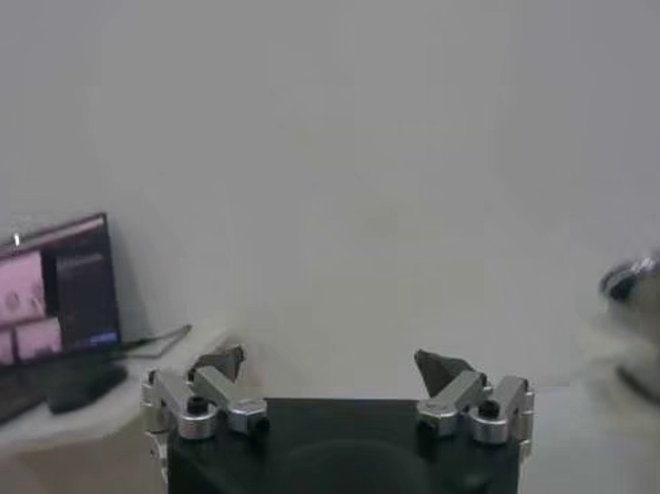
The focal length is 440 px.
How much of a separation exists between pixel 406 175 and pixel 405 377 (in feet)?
1.082

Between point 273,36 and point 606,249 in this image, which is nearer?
point 606,249

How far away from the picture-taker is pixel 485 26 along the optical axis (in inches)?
26.31

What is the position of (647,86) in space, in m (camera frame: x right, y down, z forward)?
(0.448, -0.227, 0.637)

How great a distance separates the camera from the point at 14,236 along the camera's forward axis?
83.3cm

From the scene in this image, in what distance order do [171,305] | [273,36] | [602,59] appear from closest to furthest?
[602,59]
[273,36]
[171,305]

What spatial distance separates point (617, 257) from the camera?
26.02 inches

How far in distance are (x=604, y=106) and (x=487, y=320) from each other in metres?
0.355

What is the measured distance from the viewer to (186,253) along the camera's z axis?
30.93 inches

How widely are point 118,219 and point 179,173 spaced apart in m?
0.150

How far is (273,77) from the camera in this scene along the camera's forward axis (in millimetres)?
733

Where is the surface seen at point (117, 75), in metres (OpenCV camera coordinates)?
(-0.386, -0.310, 0.784)

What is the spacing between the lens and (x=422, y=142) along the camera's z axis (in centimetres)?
69.8

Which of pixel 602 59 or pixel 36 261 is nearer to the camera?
pixel 602 59

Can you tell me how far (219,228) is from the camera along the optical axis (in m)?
0.770

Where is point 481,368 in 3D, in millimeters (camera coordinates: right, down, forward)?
(240, 193, 708)

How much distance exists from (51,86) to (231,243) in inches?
18.23

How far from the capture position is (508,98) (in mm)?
670

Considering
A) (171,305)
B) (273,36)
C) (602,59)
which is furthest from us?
(171,305)

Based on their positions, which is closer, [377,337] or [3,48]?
[377,337]

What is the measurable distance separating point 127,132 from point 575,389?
0.848m

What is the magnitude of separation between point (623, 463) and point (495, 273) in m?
0.291

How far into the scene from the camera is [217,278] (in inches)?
30.65
